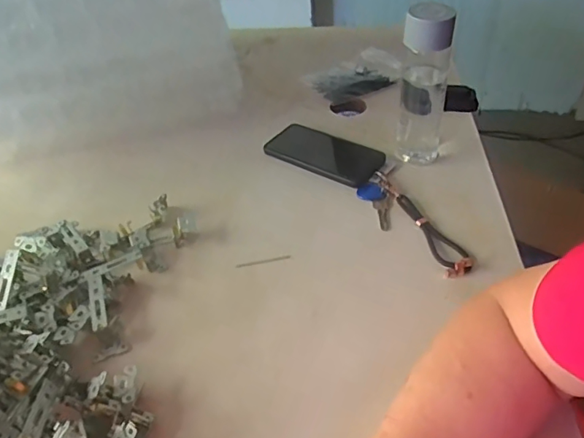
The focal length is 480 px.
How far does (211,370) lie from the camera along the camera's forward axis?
452mm

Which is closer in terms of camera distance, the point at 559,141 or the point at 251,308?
the point at 251,308

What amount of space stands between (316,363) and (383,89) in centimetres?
53.2

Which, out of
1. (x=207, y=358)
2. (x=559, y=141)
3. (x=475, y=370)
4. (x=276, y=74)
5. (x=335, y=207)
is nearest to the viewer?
(x=475, y=370)

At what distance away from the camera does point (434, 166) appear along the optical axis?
0.651 metres

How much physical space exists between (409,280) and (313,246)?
116 mm

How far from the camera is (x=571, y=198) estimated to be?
120.1 cm

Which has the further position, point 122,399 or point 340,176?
point 340,176

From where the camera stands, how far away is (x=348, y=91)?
2.681 feet

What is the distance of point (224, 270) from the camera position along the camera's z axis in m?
0.544

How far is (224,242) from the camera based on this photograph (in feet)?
1.928

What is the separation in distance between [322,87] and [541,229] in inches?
29.28

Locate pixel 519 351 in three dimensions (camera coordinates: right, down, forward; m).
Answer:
(0.170, 0.098, 0.356)

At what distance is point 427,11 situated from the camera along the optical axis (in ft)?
1.739

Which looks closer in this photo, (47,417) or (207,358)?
(47,417)

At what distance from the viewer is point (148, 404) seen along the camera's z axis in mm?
430

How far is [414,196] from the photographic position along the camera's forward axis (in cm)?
60.5

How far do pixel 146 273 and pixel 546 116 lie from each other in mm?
2236

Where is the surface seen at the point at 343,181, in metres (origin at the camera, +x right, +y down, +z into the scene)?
(0.069, -0.050, 0.637)

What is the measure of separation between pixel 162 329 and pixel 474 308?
29.6 centimetres

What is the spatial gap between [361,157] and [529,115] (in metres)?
1.912

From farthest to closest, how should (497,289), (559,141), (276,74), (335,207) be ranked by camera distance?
1. (559,141)
2. (276,74)
3. (335,207)
4. (497,289)

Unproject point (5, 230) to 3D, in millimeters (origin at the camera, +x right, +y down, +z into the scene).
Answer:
(-349, 13, 607)
